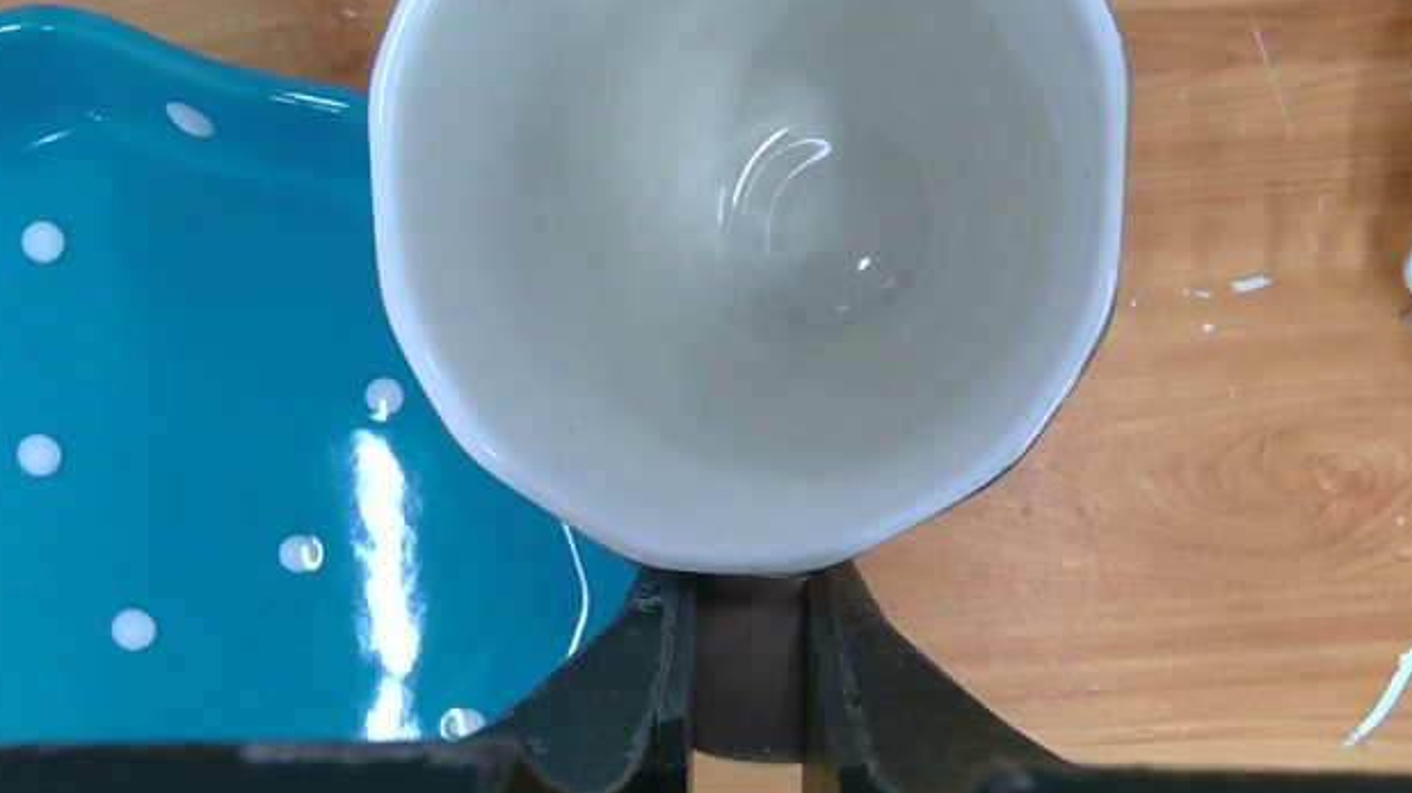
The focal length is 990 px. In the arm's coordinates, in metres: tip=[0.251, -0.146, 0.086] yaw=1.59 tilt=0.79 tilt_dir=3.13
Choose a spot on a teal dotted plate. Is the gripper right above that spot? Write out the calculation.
Teal dotted plate: at (58, 412)
Going straight down, the gripper lands at: (752, 488)
Error right in the picture ≈ -0.125 m
Error up in the picture ≈ 0.019 m
Picture right, in the arm's axes = (cos(yaw), sin(yaw)) = (cos(1.59), sin(1.59)) = (-0.019, 1.000)
Picture up, in the arm's axes = (-sin(yaw), cos(yaw)) = (-1.000, -0.019)
Move = error right × picture right + error up × picture up = -0.125 × (-0.019, 1.000) + 0.019 × (-1.000, -0.019) = (-0.017, -0.125) m
Goal = tip + move = (0.251, -0.146) + (-0.017, -0.125) = (0.234, -0.271) m
Distance to move = √((-0.017)² + (-0.125)²) = 0.126 m
Lined up (within 0.02 m)? 0.126 ≥ 0.02, so no
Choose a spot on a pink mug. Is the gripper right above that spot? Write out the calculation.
Pink mug: at (743, 206)
Going straight down, the gripper lands at: (752, 488)
Error right in the picture ≈ -0.003 m
Error up in the picture ≈ 0.053 m
Picture right, in the arm's axes = (cos(yaw), sin(yaw)) = (cos(1.59), sin(1.59)) = (-0.019, 1.000)
Picture up, in the arm's axes = (-sin(yaw), cos(yaw)) = (-1.000, -0.019)
Move = error right × picture right + error up × picture up = -0.003 × (-0.019, 1.000) + 0.053 × (-1.000, -0.019) = (-0.053, -0.004) m
Goal = tip + move = (0.251, -0.146) + (-0.053, -0.004) = (0.198, -0.150) m
Distance to move = √((-0.053)² + (-0.004)²) = 0.053 m
Lined up (within 0.02 m)? 0.053 ≥ 0.02, so no
